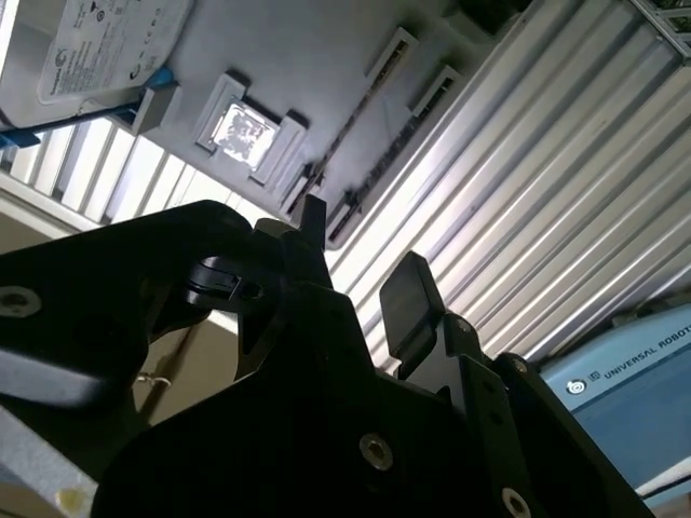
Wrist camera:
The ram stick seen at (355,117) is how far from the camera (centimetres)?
about 29.2 cm

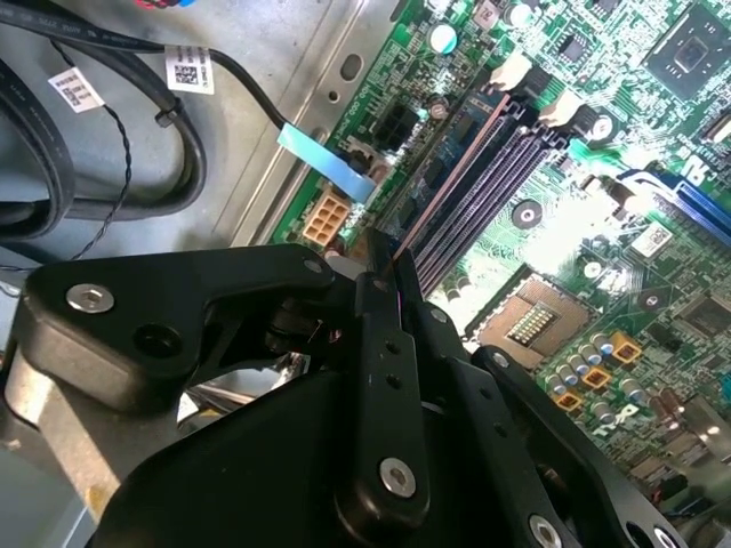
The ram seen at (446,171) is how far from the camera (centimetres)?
about 16.1 cm

